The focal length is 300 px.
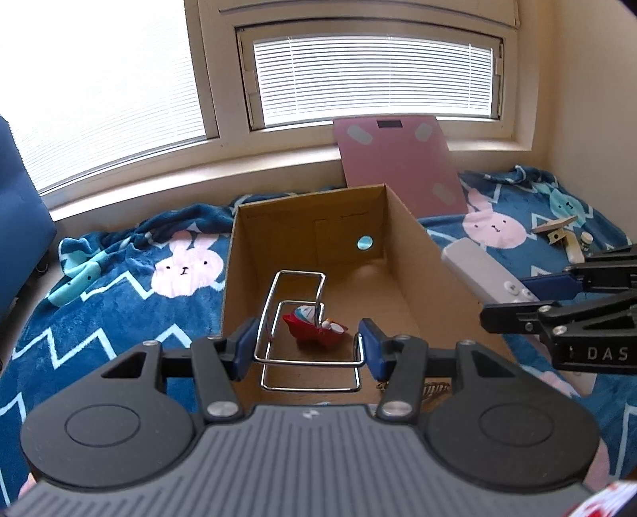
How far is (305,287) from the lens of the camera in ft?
1.437

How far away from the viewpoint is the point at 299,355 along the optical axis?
0.346 meters

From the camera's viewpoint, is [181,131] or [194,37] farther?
[181,131]

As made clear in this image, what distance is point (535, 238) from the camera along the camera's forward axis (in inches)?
18.74

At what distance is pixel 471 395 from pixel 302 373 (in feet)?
0.955

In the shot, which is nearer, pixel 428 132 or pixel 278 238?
pixel 278 238

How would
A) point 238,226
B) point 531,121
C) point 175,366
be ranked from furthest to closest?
point 531,121 > point 238,226 > point 175,366

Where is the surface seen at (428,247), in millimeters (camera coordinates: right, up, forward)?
(128, 5, 302)

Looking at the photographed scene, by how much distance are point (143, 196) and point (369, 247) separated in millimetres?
495

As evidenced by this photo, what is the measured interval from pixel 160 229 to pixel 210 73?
0.360 metres

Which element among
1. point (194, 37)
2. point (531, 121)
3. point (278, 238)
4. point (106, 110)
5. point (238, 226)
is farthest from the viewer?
point (531, 121)

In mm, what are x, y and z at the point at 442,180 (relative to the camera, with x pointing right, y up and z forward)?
(287, 154, 584)

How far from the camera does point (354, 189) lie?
396 millimetres

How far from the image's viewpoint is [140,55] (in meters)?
0.489

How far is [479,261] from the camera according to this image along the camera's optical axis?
17.7 centimetres

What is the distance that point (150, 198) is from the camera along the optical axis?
59.0cm

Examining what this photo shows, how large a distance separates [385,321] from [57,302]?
614mm

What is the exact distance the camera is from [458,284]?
9.83 inches

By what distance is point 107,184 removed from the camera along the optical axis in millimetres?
630

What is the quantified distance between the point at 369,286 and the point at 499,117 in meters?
0.689

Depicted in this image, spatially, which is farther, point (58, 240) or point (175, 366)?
point (58, 240)

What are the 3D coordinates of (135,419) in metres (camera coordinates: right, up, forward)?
(-0.039, -0.038, 0.050)

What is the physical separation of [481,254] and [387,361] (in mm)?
130
